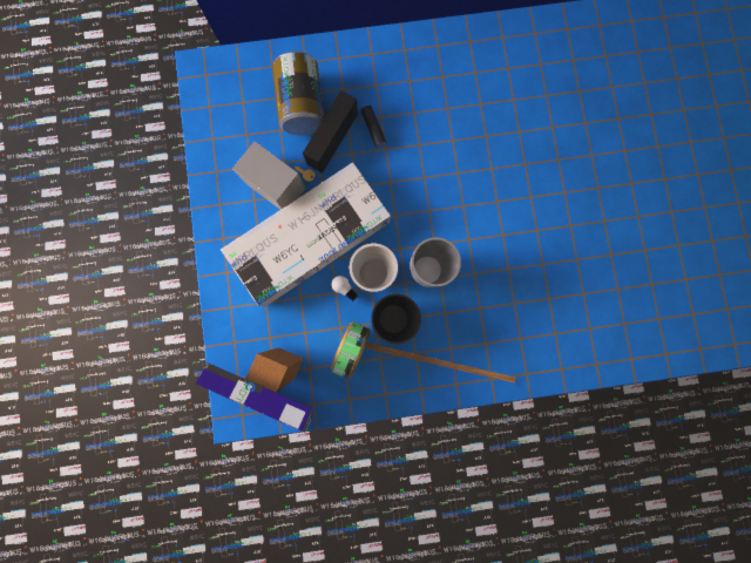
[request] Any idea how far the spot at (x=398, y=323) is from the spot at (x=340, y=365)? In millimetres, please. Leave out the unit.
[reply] 131
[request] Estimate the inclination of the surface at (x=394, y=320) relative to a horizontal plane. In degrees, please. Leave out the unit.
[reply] 0
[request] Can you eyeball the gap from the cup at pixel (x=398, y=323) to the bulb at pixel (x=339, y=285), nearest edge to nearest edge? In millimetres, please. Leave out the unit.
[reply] 41
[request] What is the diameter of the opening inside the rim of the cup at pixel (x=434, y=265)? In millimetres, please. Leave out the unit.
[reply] 66
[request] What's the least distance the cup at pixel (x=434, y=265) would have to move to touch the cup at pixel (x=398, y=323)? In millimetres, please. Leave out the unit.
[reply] 28
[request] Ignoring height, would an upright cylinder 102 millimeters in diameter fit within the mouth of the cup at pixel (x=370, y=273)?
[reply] No.
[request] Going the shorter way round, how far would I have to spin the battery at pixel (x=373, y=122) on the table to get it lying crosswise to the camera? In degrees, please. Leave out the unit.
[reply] 68
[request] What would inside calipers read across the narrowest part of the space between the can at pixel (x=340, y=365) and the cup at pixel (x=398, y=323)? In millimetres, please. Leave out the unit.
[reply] 10
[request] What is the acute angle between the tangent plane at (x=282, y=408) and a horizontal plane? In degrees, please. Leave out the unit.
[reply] 17
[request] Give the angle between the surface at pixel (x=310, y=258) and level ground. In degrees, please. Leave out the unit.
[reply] 0
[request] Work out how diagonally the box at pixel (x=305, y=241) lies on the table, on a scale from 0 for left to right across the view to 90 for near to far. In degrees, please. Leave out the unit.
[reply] 34
